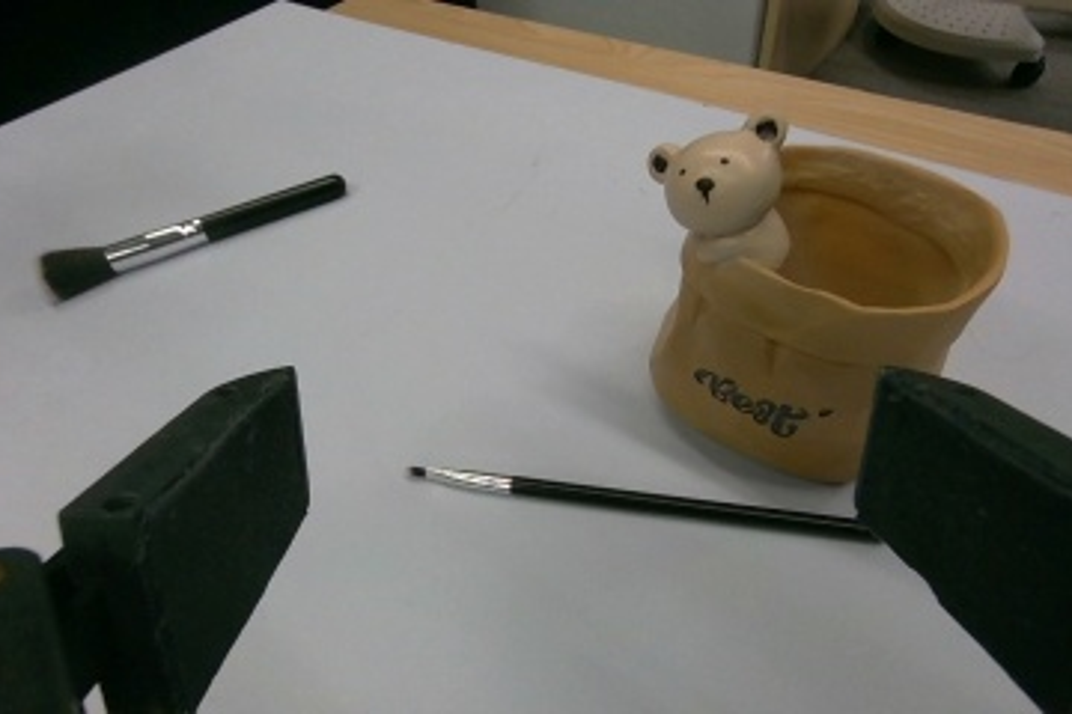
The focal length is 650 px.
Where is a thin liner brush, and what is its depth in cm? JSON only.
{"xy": [498, 483], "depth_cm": 21.2}
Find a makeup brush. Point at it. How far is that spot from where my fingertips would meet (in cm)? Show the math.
Where the fingertips would meet: pixel (573, 393), depth: about 11.2 cm
Makeup brush: pixel (78, 269), depth: about 30.0 cm
Forward = object depth - fingertip depth = 30.0 - 11.2 = 18.8 cm
Right of the fingertips: about -21.6 cm
Down from the fingertips: about -4.7 cm
Straight-line distance = sqrt(forward^2 + right^2 + down^2) = sqrt(18.8^2 + (-21.6)^2 + (-4.7)^2) = 29.0 cm
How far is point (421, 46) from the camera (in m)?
0.461
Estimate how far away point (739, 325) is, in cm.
17.1
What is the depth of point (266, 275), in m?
0.300
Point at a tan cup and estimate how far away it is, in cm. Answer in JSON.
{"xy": [775, 343], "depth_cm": 16.7}
